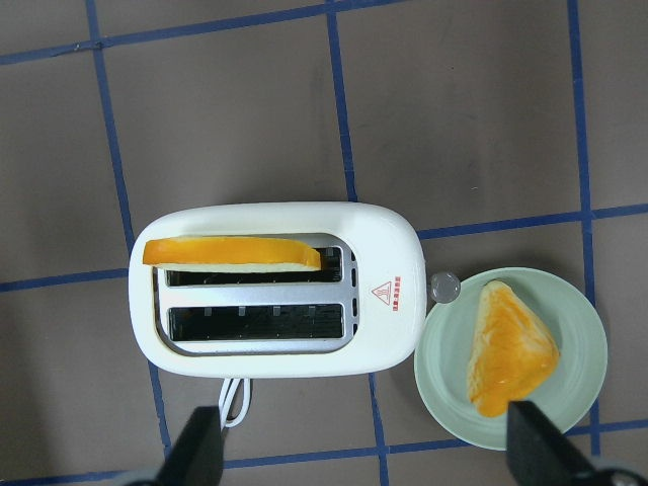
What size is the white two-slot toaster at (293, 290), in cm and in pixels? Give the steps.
Physical size ≈ 21.9 cm
Edges: (129, 290), (425, 290)
Apparent size = 425 - 129 = 296 px
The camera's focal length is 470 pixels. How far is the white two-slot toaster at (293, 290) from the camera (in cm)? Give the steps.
Distance from the camera = focal length × physical size / apparent size = 470 × 21.9 / 296 = 34.8 cm
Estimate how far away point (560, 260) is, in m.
0.498
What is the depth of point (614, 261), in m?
0.496
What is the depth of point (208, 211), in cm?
34.9
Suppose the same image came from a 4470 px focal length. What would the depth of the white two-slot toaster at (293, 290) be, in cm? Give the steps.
Distance from the camera = focal length × physical size / apparent size = 4470 × 21.9 / 296 = 330.7 cm
